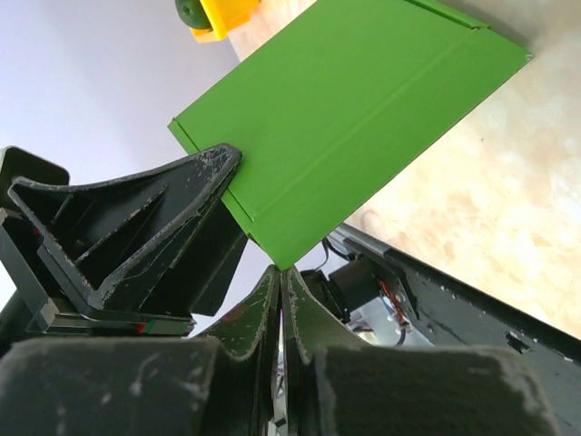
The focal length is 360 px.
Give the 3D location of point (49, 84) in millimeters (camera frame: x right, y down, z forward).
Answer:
(-451, -256, 658)

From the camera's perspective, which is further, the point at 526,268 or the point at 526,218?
the point at 526,268

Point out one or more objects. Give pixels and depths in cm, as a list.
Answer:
- box (354, 119): 14.3 cm

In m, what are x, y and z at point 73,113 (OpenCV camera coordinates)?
(-0.415, -0.205, 0.675)

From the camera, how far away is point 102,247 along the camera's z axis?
0.147 m

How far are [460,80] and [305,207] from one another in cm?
7.7

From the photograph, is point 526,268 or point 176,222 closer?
point 176,222

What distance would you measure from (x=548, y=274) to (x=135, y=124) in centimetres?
71.1

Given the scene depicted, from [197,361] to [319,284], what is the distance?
466 mm

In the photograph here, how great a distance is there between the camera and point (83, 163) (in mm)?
695

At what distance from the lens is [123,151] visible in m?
0.704

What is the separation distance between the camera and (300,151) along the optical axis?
0.476 ft

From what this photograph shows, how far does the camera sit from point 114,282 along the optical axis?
0.132m

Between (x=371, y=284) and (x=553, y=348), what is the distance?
27.6 centimetres

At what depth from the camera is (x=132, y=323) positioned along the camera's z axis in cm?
15.1

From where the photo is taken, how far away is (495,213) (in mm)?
209

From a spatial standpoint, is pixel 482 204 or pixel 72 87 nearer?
pixel 482 204

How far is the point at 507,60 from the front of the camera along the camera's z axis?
0.134m
